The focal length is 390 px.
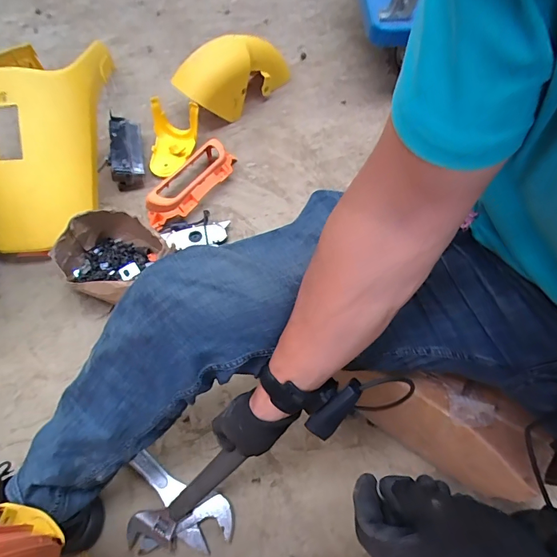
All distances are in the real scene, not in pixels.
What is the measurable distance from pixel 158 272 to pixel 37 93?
2.234 feet

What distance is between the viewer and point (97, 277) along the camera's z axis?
0.793 m

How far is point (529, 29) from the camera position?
190 mm

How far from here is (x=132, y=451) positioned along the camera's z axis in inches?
17.51

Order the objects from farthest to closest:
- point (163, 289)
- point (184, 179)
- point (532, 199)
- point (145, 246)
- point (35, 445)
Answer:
1. point (184, 179)
2. point (145, 246)
3. point (35, 445)
4. point (163, 289)
5. point (532, 199)

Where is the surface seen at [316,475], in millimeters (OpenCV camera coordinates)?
(62, 326, 605)

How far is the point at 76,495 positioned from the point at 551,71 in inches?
24.13

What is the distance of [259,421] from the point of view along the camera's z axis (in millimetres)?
393

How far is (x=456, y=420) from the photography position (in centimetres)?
45.0

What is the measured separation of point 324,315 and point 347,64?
1.081 m

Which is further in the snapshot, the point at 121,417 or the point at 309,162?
the point at 309,162

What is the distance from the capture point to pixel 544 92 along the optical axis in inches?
8.46

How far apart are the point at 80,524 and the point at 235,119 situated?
0.955 m

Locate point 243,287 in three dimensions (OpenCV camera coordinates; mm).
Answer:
(-35, 11, 369)

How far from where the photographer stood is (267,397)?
38.7 cm

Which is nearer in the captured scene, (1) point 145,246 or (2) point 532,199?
(2) point 532,199

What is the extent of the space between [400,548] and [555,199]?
9.44 inches

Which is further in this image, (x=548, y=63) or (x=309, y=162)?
(x=309, y=162)

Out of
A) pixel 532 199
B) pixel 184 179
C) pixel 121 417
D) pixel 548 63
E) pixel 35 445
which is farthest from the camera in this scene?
pixel 184 179

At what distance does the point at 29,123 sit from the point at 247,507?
0.875m

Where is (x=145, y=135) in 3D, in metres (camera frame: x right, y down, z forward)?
(-0.345, -0.359, 1.036)

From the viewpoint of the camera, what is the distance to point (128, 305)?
1.283 ft

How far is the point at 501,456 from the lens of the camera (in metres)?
0.438
